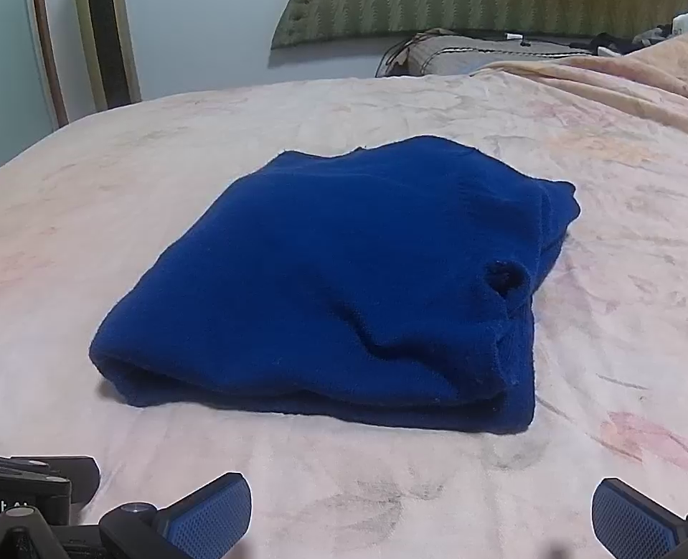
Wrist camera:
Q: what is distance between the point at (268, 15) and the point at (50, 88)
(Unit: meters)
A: 0.740 metres
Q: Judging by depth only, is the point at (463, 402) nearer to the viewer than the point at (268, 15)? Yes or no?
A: yes
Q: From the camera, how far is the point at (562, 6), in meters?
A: 1.367 metres
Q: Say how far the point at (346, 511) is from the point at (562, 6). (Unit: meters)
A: 1.632 metres
